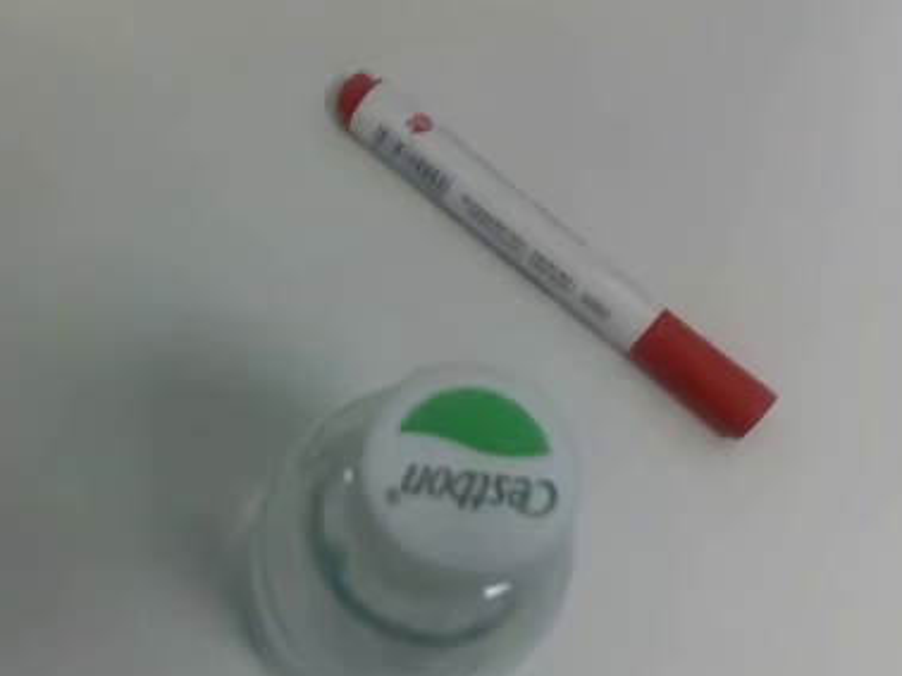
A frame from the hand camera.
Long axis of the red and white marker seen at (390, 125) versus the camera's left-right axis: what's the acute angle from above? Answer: 39 deg
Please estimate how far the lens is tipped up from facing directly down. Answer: 20 deg
